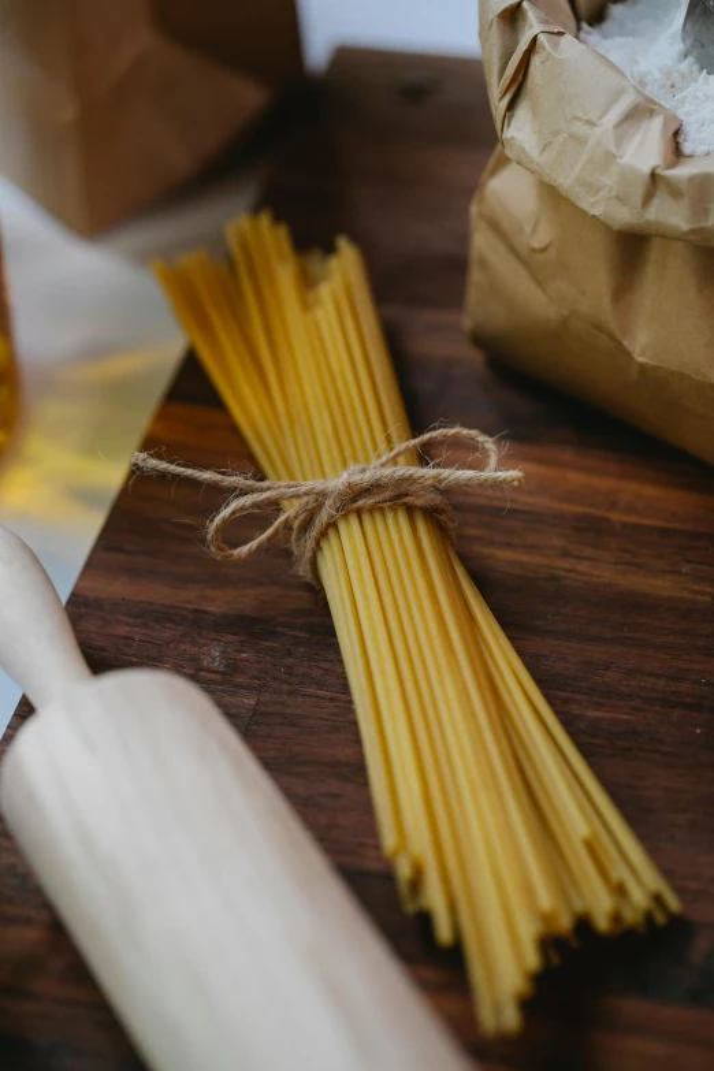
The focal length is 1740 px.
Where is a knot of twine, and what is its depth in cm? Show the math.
Position in the image: (339, 495)
Edge pixels: (134, 468), (517, 471)
Size in the image = √((517 - 134)² + (471 - 468)²) = 383 px
True size ≈ 10.6 cm
Distance from the camera = focal length × true size / size in the image = 1740 × 10.6 / 383 = 48.2 cm
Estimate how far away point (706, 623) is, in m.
0.493
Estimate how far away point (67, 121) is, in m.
0.602
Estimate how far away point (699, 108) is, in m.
0.464
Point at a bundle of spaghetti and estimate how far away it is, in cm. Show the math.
Position in the image: (416, 631)
Edge pixels: (238, 220), (546, 959)
Size in the image = √((546 - 238)² + (959 - 220)²) = 801 px
True size ≈ 20.9 cm
Distance from the camera = focal length × true size / size in the image = 1740 × 20.9 / 801 = 45.4 cm
